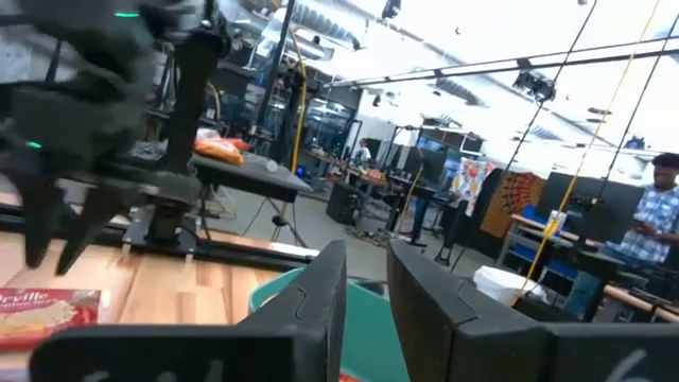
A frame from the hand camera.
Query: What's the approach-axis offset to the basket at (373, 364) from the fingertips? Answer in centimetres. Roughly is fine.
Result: ~25 cm
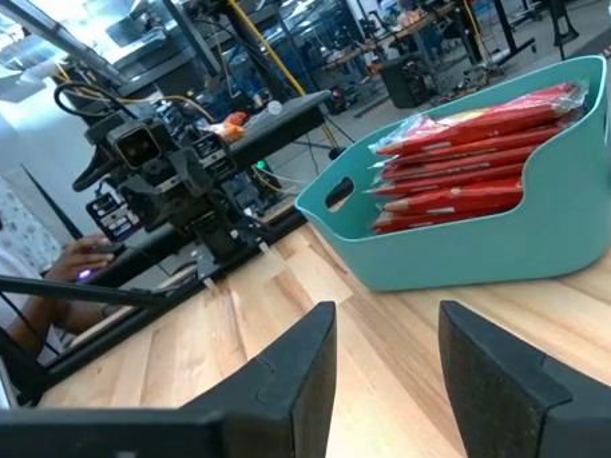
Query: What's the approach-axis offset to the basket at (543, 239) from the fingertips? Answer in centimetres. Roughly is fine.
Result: ~20 cm
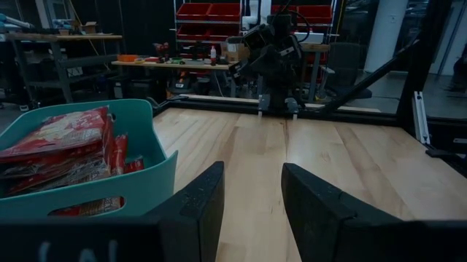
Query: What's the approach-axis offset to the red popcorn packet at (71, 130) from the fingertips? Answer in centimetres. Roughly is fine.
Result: ~18 cm
